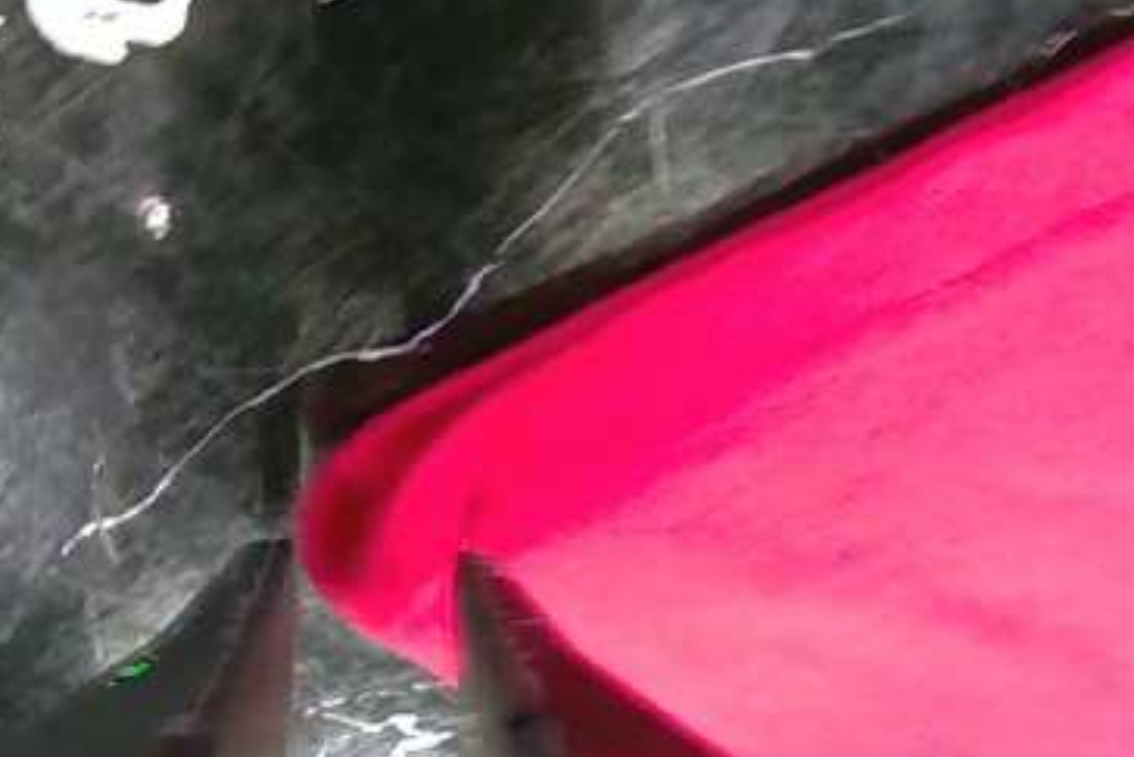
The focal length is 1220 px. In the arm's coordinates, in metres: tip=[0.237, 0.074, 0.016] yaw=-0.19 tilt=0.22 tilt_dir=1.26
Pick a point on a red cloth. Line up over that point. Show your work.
Red cloth: pixel (961, 484)
Where the gripper would land: (372, 576)
Offset right in the picture ≈ 0.071 m
Offset up in the picture ≈ 0.011 m
Picture right, in the arm's axes = (cos(yaw), sin(yaw)) = (cos(-0.19), sin(-0.19)) = (0.982, -0.189)
Picture up, in the arm's axes = (-sin(yaw), cos(yaw)) = (0.189, 0.982)
Move = offset right * picture right + offset up * picture up = 0.071 * (0.982, -0.189) + 0.011 * (0.189, 0.982) = (0.072, -0.003) m
Goal = tip + move = (0.237, 0.074) + (0.072, -0.003) = (0.309, 0.071) m
Length of the move = sqrt(0.072^2 + (-0.003)^2) = 0.072 m
Lined up before moving (within 0.02 m)? 0.072 >= 0.02, so no
